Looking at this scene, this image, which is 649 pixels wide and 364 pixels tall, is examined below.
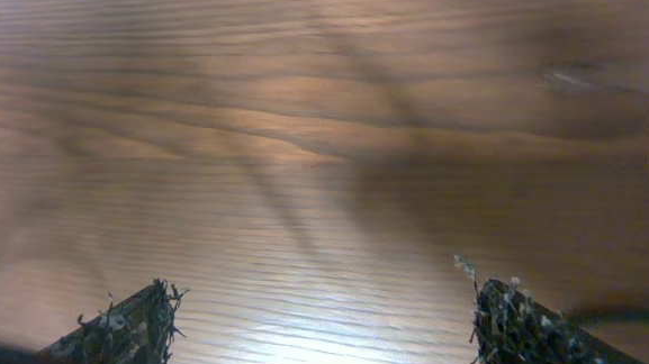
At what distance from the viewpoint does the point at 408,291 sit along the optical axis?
0.585 feet

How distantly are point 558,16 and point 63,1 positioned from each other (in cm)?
33.9

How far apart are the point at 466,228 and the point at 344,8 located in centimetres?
14.5

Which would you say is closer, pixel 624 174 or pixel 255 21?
pixel 624 174

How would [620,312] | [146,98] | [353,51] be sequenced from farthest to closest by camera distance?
[146,98] → [353,51] → [620,312]

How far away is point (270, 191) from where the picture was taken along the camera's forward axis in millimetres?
206

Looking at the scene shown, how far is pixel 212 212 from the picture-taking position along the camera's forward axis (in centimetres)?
21.1

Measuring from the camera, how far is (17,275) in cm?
23.5

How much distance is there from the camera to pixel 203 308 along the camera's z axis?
201 millimetres

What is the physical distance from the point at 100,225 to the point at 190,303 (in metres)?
0.08

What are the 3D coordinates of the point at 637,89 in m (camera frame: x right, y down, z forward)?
(0.147, -0.044, 0.174)

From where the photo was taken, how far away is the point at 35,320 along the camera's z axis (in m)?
0.22

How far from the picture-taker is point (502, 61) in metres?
0.19

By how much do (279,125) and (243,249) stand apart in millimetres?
74

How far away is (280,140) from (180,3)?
0.13 meters

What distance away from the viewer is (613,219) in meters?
0.17

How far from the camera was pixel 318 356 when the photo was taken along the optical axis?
18.2cm

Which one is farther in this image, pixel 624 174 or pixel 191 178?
pixel 191 178

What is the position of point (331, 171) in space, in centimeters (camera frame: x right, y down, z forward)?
(0.4, -0.6, 20.0)

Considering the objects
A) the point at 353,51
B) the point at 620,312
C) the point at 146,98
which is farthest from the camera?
the point at 146,98

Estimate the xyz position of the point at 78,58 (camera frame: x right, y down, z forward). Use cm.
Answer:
(-18.0, -9.0, 26.1)

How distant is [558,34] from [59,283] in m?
0.32
